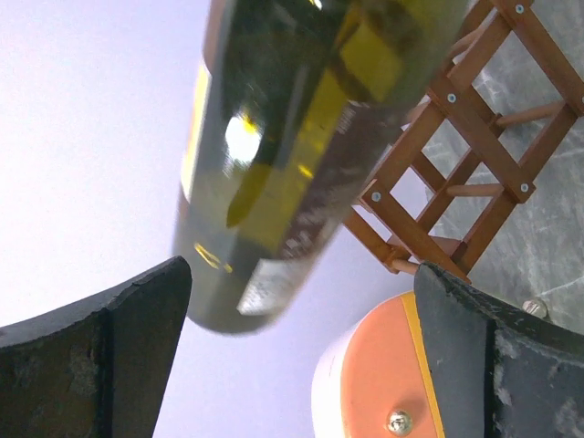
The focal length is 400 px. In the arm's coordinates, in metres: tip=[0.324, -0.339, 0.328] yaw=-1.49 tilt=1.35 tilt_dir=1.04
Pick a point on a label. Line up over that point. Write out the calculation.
Label: pixel (369, 125)
Going straight down, the gripper lands: right of the image
Error right in the image ≈ 0.017 m (measured in the arm's xy plane; from this camera angle, the point appears left of the landing spot)
Error up in the image ≈ 0.054 m
Image right, in the arm's axes = (cos(yaw), sin(yaw)) = (cos(-1.49), sin(-1.49)) = (0.081, -0.997)
Image up, in the arm's axes = (-sin(yaw), cos(yaw)) = (0.997, 0.081)
Move = error right × image right + error up × image up = 0.017 × (0.081, -0.997) + 0.054 × (0.997, 0.081) = (0.055, -0.013) m
Goal = tip + move = (0.324, -0.339) + (0.055, -0.013) = (0.379, -0.352) m
Distance to move = √(0.055² + (-0.013)²) = 0.057 m
Lined up before moving (within 0.02 m)? 0.057 ≥ 0.02, so no
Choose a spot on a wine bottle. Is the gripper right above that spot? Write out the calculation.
Wine bottle: pixel (318, 68)
Going straight down, the gripper lands: right of the image
Error right in the image ≈ 0.023 m (measured in the arm's xy plane; from this camera angle, the point appears left of the landing spot)
Error up in the image ≈ 0.069 m
Image right, in the arm's axes = (cos(yaw), sin(yaw)) = (cos(-1.49), sin(-1.49)) = (0.081, -0.997)
Image up, in the arm's axes = (-sin(yaw), cos(yaw)) = (0.997, 0.081)
Move = error right × image right + error up × image up = 0.023 × (0.081, -0.997) + 0.069 × (0.997, 0.081) = (0.071, -0.017) m
Goal = tip + move = (0.324, -0.339) + (0.071, -0.017) = (0.395, -0.356) m
Distance to move = √(0.071² + (-0.017)²) = 0.073 m
Lined up (within 0.02 m)? 0.073 ≥ 0.02, so no
